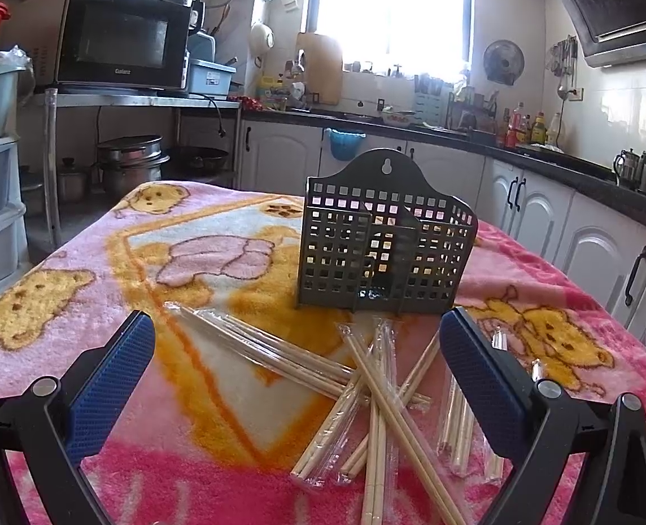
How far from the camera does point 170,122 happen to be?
161.3cm

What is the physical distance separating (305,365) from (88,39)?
0.847 meters

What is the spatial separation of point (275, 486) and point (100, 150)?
1.093 metres

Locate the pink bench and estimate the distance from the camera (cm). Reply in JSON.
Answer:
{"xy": [235, 499], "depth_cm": 15.6}

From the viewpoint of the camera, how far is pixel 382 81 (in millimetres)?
1980

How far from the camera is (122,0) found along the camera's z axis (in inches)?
22.53

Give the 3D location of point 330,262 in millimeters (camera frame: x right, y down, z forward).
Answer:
(7, 0, 341)

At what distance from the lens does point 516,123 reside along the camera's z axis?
1.606 meters

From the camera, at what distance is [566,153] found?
1.540m

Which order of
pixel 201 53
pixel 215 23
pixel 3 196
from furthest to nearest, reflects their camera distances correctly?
pixel 215 23 > pixel 201 53 > pixel 3 196

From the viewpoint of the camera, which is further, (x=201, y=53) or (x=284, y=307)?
(x=201, y=53)

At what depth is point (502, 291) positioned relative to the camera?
43.1 cm

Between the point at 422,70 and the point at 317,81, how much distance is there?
27.71 inches

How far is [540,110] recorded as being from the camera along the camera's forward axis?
5.938 feet

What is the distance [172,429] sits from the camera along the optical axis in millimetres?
191

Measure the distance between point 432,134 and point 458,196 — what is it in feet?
1.092

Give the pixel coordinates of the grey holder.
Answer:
(385, 250)

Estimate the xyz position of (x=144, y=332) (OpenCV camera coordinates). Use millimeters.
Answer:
(-55, 23, 97)

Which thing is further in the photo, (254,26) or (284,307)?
(254,26)
